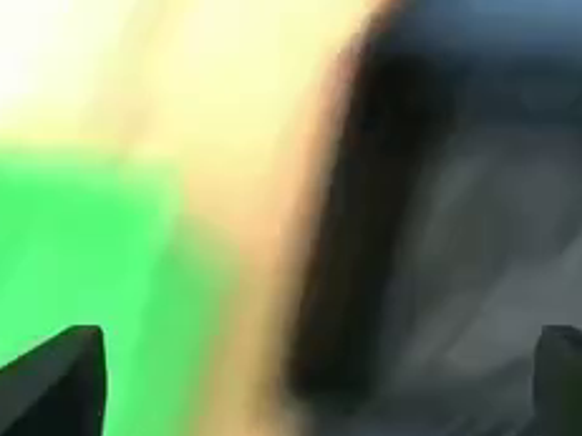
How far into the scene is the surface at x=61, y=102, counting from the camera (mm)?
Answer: 291 millimeters.
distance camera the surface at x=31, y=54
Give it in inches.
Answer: 11.9 inches.
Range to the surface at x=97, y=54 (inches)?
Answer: 11.3 inches.
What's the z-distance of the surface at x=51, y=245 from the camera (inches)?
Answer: 10.6 inches.
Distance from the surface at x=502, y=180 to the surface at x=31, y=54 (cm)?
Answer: 17.6 centimeters.
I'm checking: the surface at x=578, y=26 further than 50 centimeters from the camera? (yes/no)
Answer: No.
